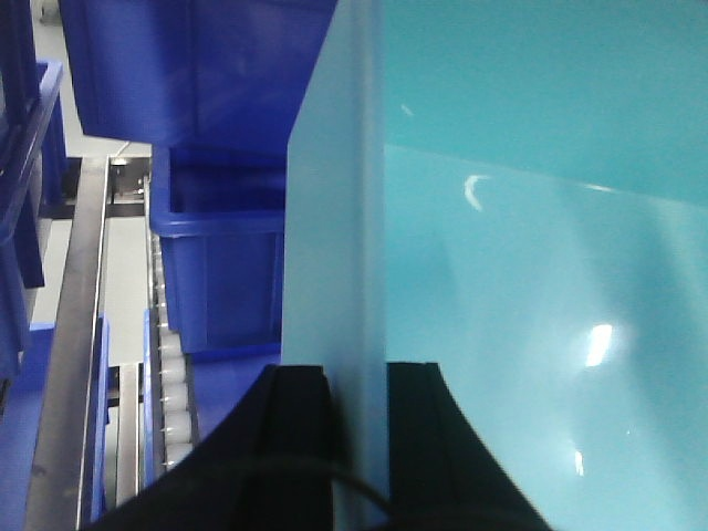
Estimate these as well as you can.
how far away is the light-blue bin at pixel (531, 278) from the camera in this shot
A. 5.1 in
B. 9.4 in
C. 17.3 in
B.
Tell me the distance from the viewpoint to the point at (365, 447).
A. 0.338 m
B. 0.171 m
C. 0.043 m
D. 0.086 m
D.
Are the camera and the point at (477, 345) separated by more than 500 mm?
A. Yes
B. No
B.
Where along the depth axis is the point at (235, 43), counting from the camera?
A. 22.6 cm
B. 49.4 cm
B.
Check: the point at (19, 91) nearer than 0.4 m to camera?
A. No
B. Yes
A.
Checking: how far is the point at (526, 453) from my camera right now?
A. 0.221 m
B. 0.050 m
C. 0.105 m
A.
